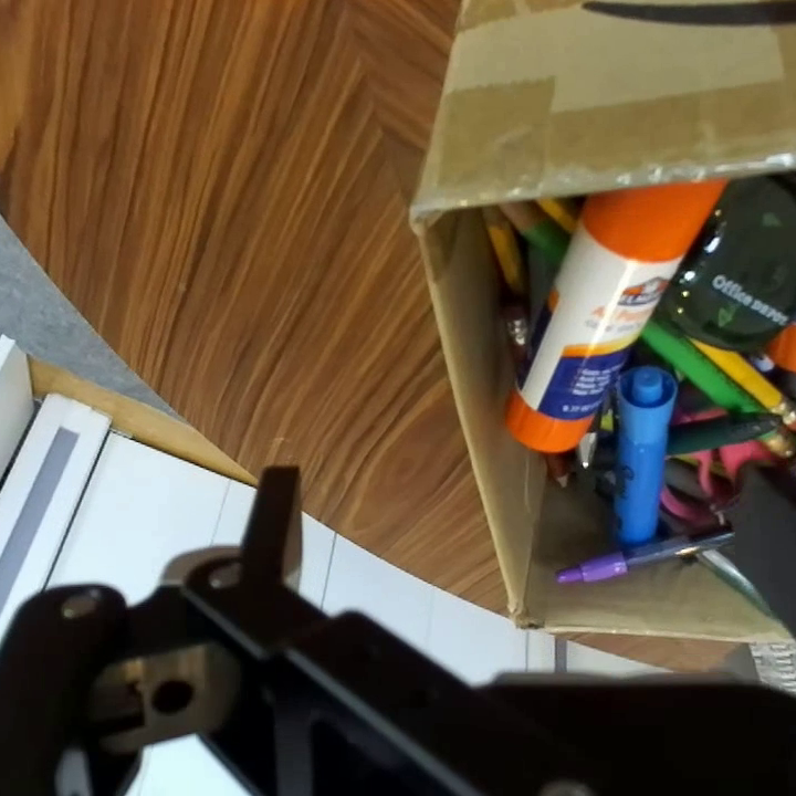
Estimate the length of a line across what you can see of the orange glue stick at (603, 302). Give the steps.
Real span ≈ 2.6 cm
Opposite edges: (556, 276), (644, 325)
Span in the image = √((644 − 556)² + (325 − 276)²) = 101 px
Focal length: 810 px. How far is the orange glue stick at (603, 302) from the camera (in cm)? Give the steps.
Depth = focal length × real span ÷ span in the image = 810 × 2.6 ÷ 101 = 20.9 cm
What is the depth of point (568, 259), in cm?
20.8
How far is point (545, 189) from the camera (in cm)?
16.9
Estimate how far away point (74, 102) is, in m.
0.293
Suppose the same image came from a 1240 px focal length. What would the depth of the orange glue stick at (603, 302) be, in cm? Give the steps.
Depth = focal length × real span ÷ span in the image = 1240 × 2.6 ÷ 101 = 31.9 cm
